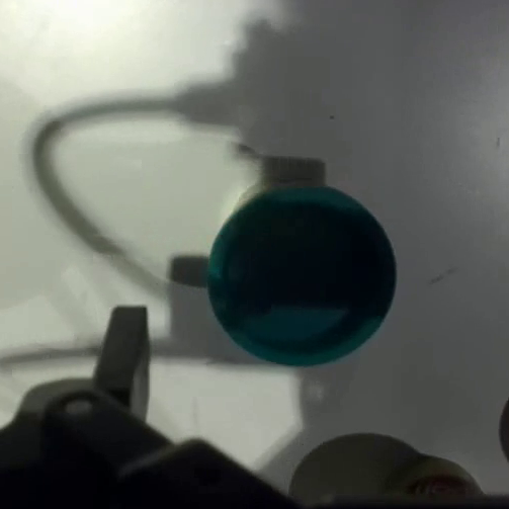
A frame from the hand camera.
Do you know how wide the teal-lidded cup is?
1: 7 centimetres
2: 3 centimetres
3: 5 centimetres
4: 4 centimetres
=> 3
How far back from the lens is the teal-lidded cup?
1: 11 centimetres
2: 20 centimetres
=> 2
